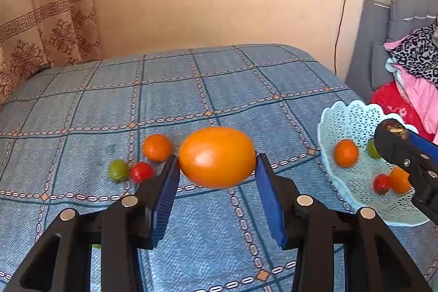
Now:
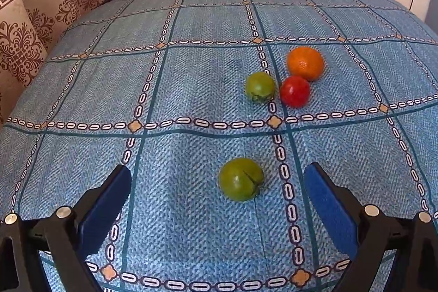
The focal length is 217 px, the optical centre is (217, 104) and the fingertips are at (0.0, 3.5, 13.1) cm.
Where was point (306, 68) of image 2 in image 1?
[153, 154]
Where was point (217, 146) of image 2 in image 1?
[89, 212]
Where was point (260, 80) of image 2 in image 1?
[116, 167]
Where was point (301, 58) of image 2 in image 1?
[151, 146]
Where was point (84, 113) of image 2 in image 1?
[16, 184]
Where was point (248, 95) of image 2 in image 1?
[109, 177]
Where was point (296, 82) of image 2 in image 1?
[141, 167]
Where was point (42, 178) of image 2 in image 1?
out of view
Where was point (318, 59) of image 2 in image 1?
[166, 144]
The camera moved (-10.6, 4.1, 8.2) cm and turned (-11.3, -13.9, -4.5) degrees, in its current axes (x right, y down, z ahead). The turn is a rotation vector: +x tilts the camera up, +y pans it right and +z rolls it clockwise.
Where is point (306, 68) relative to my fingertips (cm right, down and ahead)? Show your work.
In image 1: (153, 154)
Lens distortion: too large to triangulate
Depth ≈ 20.0 cm
Right of the camera ≈ 8.9 cm
Down from the camera ≈ -3.5 cm
From the fingertips = (right, down, depth) - fingertips = (8.9, -3.5, 20.0) - (0.0, 3.5, 13.1) = (8.9, -7.0, 6.9) cm
Between the fingers? no
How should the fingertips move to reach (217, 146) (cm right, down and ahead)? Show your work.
In image 1: (89, 212)
Lens distortion: too large to triangulate
Depth ≈ 17.2 cm
Right of the camera = (x - centre x) * depth / focal length = (217 - 217) * 17.2 / 217 = 0.0 cm
Down from the camera = (y - centre y) * depth / focal length = (146 - 104) * 17.2 / 217 = 3.3 cm
From the fingertips = (right, down, depth) - fingertips = (0.0, 3.3, 17.2) - (0.0, 3.5, 13.1) = (0.0, -0.2, 4.1) cm
Between the fingers? no
